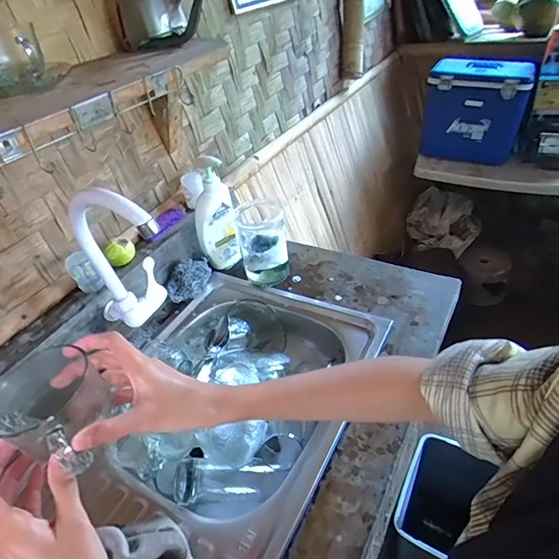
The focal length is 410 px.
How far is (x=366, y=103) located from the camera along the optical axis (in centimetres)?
168.4

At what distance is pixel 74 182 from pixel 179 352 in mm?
362

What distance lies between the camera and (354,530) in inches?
19.22

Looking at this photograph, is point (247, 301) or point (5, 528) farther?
point (247, 301)

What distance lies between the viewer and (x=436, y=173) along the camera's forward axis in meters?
1.70

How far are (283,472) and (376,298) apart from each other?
0.36 metres

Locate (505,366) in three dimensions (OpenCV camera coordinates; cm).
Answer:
(17.9, 6.9, 32.6)

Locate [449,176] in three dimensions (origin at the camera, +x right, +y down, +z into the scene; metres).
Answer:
(0.690, -0.418, 1.668)

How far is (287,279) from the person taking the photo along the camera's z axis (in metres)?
0.86

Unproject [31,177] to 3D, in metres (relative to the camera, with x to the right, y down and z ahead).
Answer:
(-0.408, -0.167, 0.675)

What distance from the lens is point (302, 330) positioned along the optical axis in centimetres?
79.8

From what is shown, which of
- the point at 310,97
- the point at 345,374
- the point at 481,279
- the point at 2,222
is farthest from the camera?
the point at 481,279

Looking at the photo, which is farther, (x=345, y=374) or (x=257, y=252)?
(x=257, y=252)

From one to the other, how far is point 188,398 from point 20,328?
1.614ft

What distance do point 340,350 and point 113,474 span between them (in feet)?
1.34

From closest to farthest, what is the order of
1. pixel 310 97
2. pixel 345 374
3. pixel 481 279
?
pixel 345 374, pixel 310 97, pixel 481 279

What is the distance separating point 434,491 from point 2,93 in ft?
4.71

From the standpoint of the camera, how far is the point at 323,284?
2.750 feet

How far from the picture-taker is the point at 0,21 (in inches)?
24.28

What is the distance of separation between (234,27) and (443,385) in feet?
3.37

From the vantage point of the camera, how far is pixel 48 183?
2.305ft

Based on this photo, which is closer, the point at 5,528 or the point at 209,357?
the point at 5,528

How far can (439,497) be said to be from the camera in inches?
49.88
